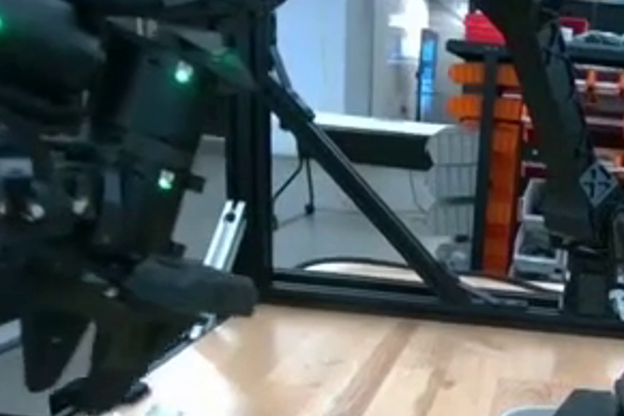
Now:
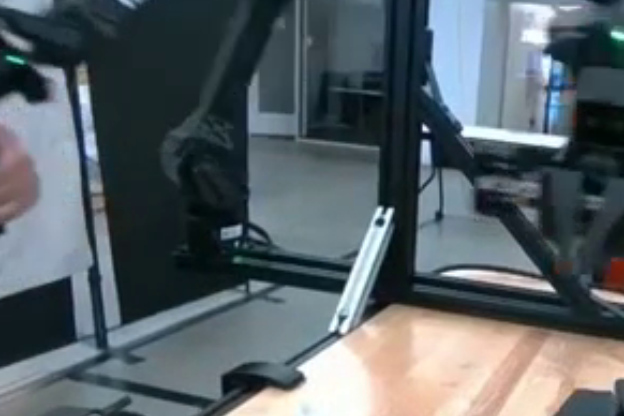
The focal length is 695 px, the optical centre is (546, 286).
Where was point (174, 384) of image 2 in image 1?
[8, 408]
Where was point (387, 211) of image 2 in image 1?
[237, 205]
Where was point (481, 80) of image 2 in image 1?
[347, 67]
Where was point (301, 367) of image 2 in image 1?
[145, 378]
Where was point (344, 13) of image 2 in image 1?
out of view
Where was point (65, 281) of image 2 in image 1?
out of view
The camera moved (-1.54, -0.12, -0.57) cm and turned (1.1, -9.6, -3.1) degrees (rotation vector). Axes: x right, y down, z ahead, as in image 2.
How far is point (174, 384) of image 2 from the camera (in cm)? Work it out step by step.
Match in image 1: (8, 408)
Lens distortion: too large to triangulate
Depth by eye ≈ 229.9 cm
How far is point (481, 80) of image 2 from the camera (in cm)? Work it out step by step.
Match in image 1: (347, 67)
Lens distortion: small
With the camera's turn undone = (347, 67) rotated by (-1.1, 9.6, 3.1) degrees = (480, 81)
Disparity in x = 480 - 481 = -1 px, too small to triangulate
Depth by eye ≈ 473.7 cm
